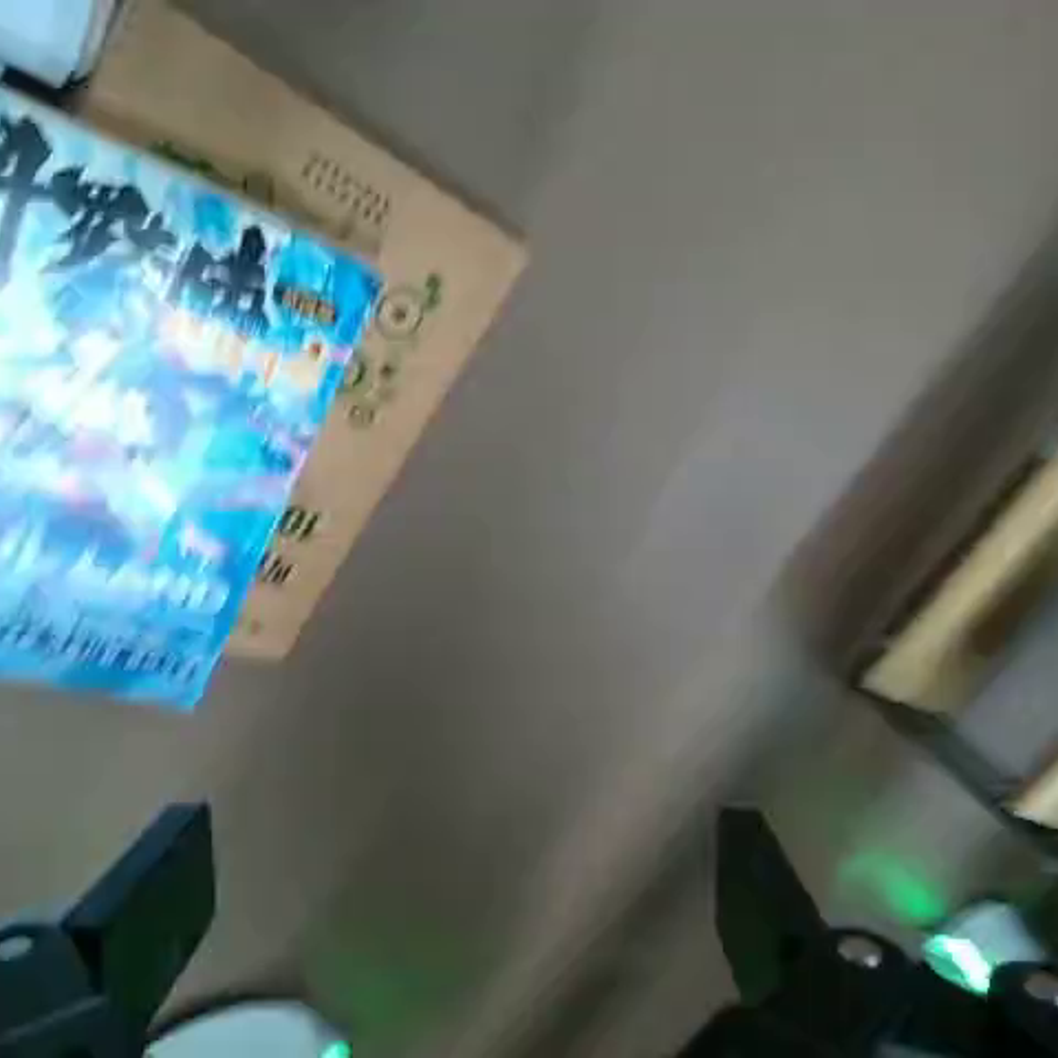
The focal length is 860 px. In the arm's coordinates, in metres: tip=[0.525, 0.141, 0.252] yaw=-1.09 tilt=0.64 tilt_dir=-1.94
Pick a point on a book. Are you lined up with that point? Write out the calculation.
Book: pixel (106, 353)
Going straight down, the gripper lands at: (247, 390)
Gap right in the picture ~ -0.043 m
Gap up in the picture ~ 0.020 m
Picture right, in the arm's axes = (cos(yaw), sin(yaw)) = (cos(-1.09), sin(-1.09)) = (0.462, -0.887)
Picture up, in the arm's axes = (-sin(yaw), cos(yaw)) = (0.887, 0.462)
Move = gap right * picture right + gap up * picture up = -0.043 * (0.462, -0.887) + 0.020 * (0.887, 0.462) = (-0.002, 0.047) m
Goal = tip + move = (0.525, 0.141) + (-0.002, 0.047) = (0.523, 0.188) m
Distance to move = sqrt((-0.002)**2 + 0.047**2) = 0.047 m
Lined up (within 0.02 m)? 0.047 >= 0.02, so no
